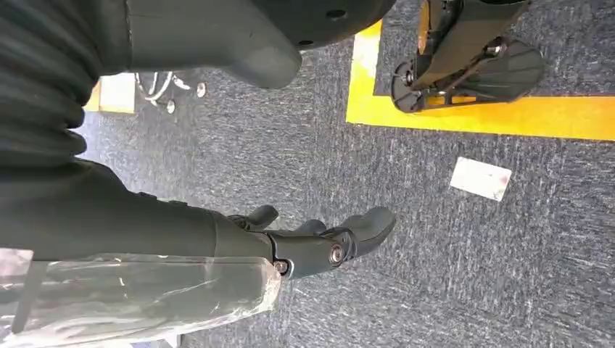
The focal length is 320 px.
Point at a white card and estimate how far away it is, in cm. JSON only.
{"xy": [479, 177], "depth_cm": 52.7}
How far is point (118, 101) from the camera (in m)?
1.420
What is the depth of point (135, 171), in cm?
133.0
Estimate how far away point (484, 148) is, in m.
0.519
